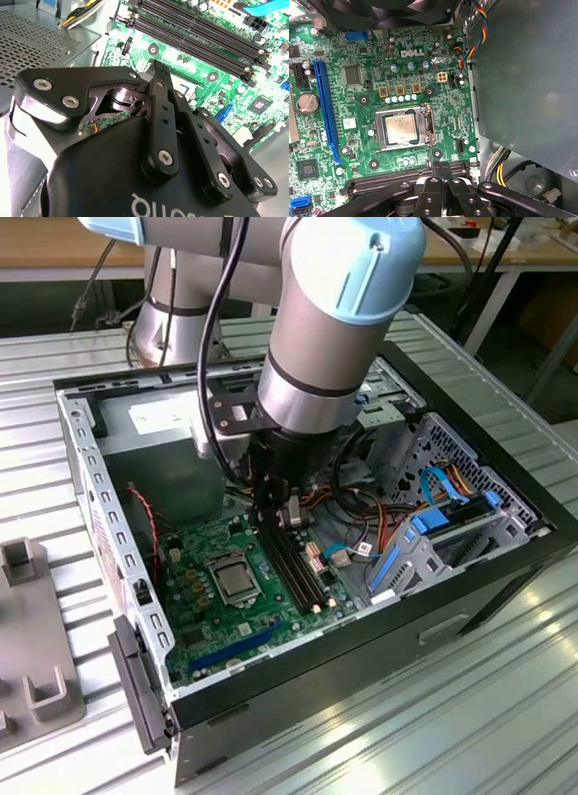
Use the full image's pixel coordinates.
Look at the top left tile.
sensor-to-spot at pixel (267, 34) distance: 17 cm
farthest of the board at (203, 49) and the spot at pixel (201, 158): the board at (203, 49)
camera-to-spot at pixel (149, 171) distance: 7 cm
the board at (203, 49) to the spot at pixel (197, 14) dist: 3 cm
